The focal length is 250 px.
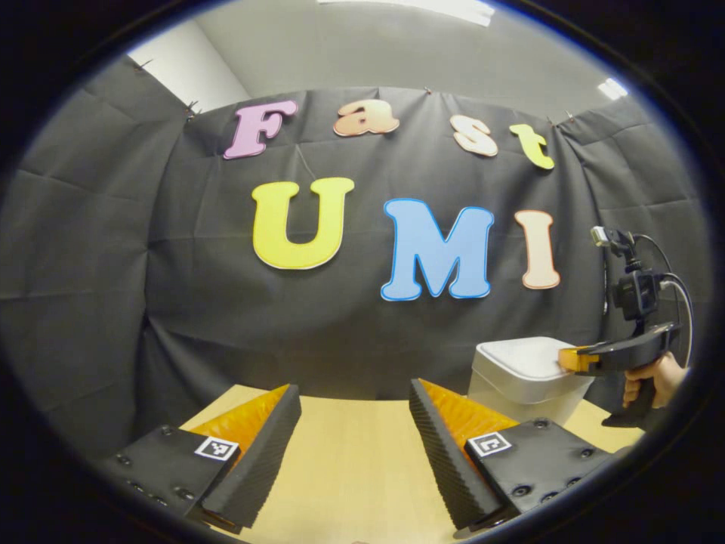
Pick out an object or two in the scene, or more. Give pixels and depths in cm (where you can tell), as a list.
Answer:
- white desktop bin (521, 378): 30.1 cm
- wooden table (351, 469)

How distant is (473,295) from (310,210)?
666 millimetres

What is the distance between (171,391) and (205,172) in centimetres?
112.1

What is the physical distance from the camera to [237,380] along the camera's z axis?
73.8 centimetres

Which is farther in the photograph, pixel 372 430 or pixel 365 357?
pixel 365 357

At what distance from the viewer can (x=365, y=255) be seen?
2.566 feet

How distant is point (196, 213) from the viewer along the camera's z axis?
30.02 inches

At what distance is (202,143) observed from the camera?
0.79m

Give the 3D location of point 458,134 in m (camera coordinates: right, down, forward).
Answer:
(0.440, -0.698, 0.860)

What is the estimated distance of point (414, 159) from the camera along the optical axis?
831 mm

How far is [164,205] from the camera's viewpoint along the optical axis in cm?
75.6

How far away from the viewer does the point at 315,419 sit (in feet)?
1.90

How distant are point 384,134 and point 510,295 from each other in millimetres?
874

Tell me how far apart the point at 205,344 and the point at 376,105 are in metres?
1.40

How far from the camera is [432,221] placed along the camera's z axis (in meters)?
0.80

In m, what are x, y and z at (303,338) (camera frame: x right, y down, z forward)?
(-0.196, 0.252, 0.757)

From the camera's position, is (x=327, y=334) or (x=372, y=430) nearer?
(x=372, y=430)
